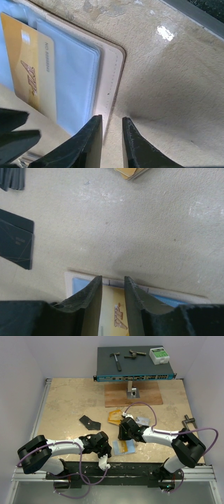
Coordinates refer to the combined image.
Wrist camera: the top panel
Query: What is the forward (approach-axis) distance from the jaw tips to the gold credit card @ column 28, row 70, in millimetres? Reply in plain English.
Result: The forward distance from the fingertips along the tool axis to the gold credit card @ column 28, row 70 is 47 millimetres.
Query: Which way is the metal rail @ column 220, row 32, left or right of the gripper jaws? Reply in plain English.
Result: In the photo, the metal rail @ column 220, row 32 is found to the right of the gripper.
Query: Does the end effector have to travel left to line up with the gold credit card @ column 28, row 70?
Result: Yes
